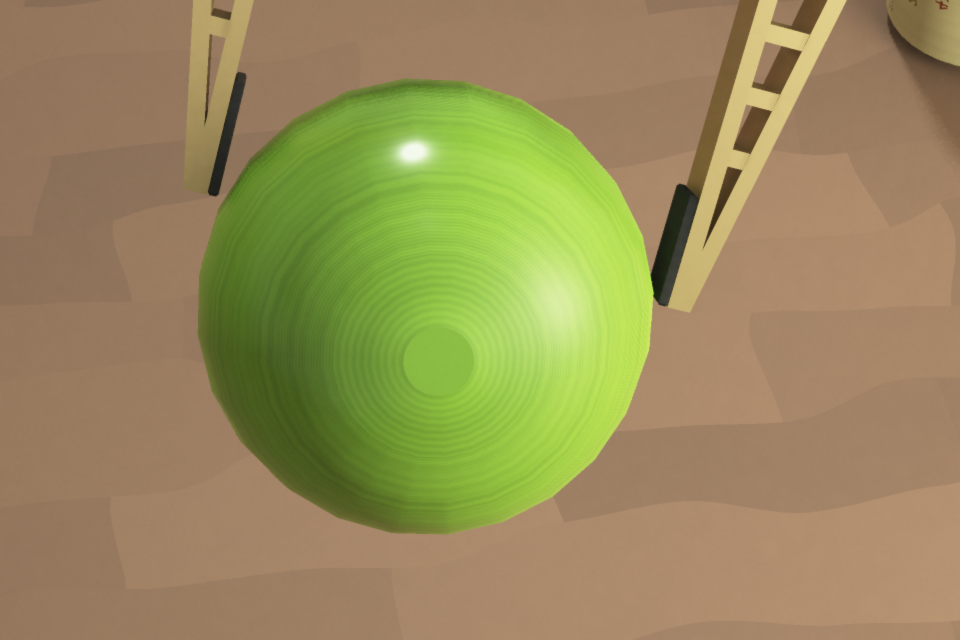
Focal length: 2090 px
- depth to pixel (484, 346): 34.1 centimeters
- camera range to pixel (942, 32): 72.7 centimeters
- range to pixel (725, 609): 59.9 centimeters
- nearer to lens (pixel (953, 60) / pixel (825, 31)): pixel (825, 31)
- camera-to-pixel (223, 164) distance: 36.7 centimeters
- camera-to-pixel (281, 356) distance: 34.5 centimeters
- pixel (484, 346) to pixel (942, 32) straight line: 43.1 centimeters
